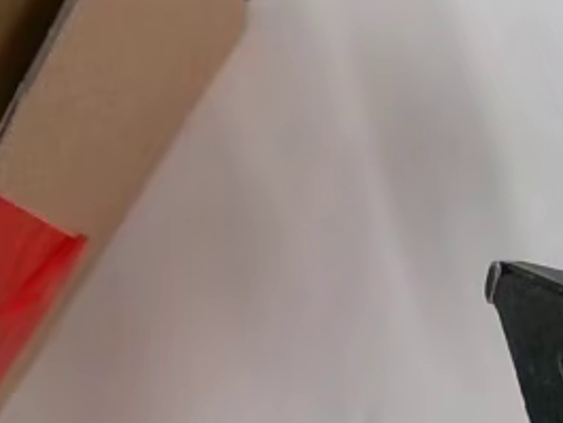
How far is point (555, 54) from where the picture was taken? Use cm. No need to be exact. 14 cm.
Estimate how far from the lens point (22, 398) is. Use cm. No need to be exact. 14 cm.
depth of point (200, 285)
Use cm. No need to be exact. 14 cm.
